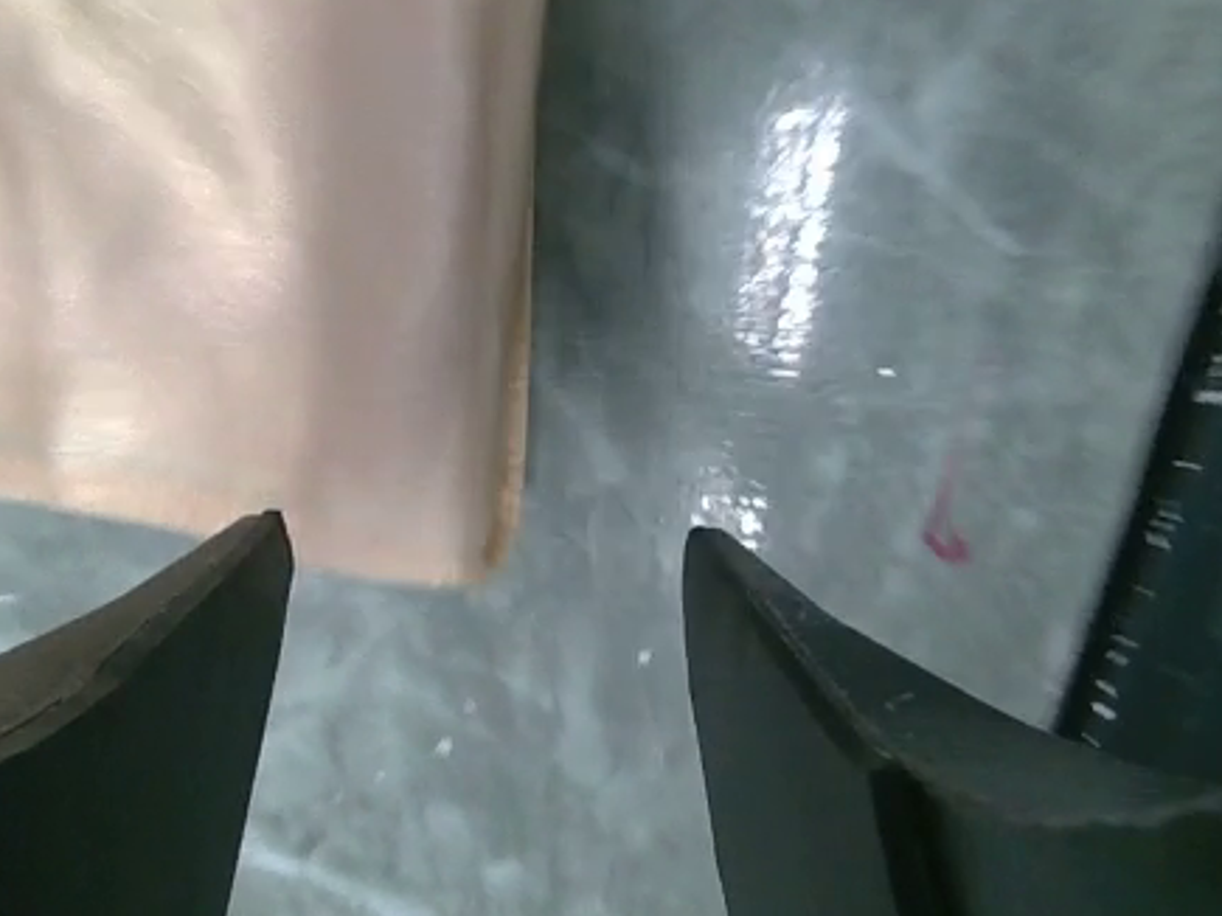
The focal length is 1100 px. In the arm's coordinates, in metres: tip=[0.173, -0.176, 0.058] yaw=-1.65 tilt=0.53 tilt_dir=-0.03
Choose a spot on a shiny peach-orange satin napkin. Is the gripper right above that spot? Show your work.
Shiny peach-orange satin napkin: at (85, 74)
Going straight down, the gripper lands at: (503, 435)
Gap right in the picture ≈ -0.065 m
Gap up in the picture ≈ 0.059 m
Picture right, in the arm's axes = (cos(yaw), sin(yaw)) = (cos(-1.65), sin(-1.65)) = (-0.079, -0.997)
Picture up, in the arm's axes = (-sin(yaw), cos(yaw)) = (0.997, -0.079)
Move = gap right × picture right + gap up × picture up = -0.065 × (-0.079, -0.997) + 0.059 × (0.997, -0.079) = (0.064, 0.060) m
Goal = tip + move = (0.173, -0.176) + (0.064, 0.060) = (0.237, -0.116) m
Length of the move = √(0.064² + 0.060²) = 0.088 m
Lined up (within 0.02 m)? 0.088 ≥ 0.02, so no
